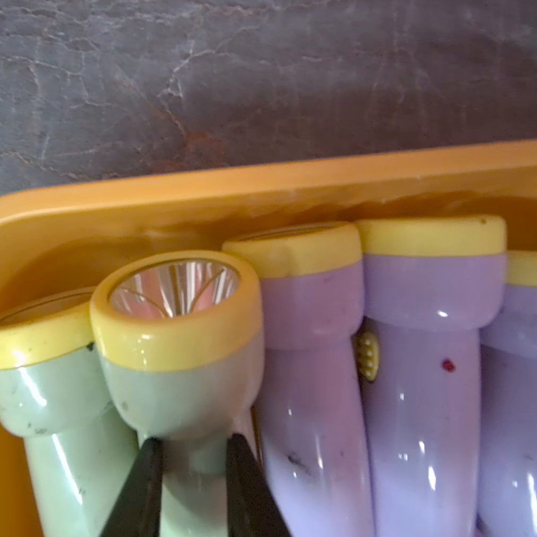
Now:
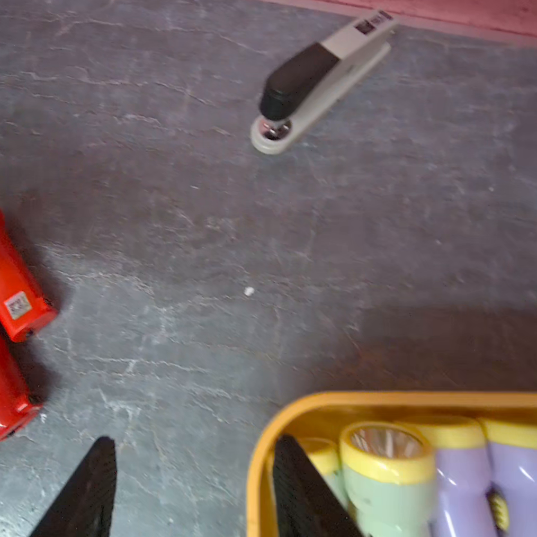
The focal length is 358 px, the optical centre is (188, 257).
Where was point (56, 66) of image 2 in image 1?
out of view
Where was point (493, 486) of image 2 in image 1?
[364, 324]
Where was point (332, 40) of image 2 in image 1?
out of view
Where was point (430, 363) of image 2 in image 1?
[299, 144]
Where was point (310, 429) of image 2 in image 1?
[43, 276]
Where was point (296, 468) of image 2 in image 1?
on the gripper
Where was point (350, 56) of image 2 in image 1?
out of view
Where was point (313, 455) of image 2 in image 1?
[42, 323]
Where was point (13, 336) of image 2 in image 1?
out of view
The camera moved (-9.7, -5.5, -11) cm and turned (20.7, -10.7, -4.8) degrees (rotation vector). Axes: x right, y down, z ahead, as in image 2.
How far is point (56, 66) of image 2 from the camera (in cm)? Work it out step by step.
In image 1: out of view, so can't triangulate
Depth by eye: about 37.7 cm
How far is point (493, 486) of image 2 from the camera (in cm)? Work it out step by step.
In image 1: (364, 324)
Lens distortion: small, but non-square pixels can throw off triangulation
Depth by eye: about 20.2 cm
